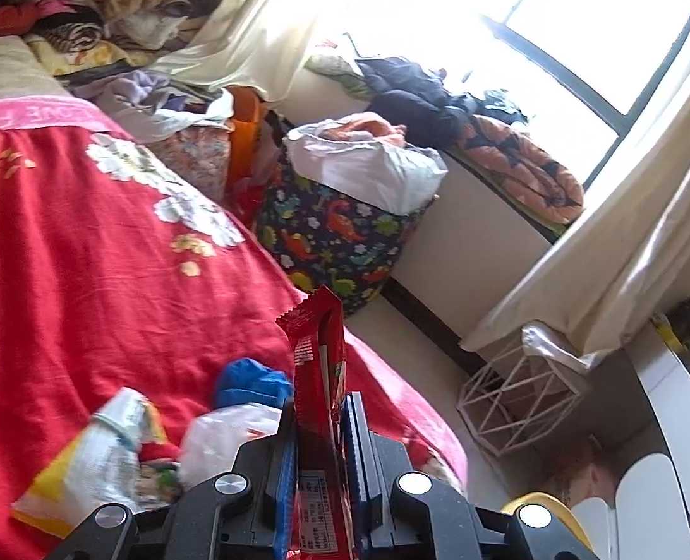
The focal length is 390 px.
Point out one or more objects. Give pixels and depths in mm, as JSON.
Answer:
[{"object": "red snack wrapper", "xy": [320, 396], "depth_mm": 101}]

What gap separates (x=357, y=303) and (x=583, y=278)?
810 mm

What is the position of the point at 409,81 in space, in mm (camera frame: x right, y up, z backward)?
(269, 812, -1423)

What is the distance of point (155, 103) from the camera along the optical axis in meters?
1.03

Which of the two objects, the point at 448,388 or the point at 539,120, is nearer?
the point at 448,388

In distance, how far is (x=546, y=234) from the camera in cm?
131.1

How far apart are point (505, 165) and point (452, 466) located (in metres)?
1.26

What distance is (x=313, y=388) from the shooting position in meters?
0.10

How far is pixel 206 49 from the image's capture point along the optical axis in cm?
132.2

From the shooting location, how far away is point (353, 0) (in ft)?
5.29

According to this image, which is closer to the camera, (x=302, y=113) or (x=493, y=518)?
(x=493, y=518)

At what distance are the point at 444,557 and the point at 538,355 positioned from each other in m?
1.24

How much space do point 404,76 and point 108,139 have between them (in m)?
1.31

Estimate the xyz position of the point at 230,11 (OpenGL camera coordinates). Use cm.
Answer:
(-45.6, 116.8, -131.9)

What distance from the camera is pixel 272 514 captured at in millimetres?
68

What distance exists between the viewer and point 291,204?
120.8cm

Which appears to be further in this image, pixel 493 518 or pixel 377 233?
pixel 377 233

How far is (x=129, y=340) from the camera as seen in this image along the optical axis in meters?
0.24
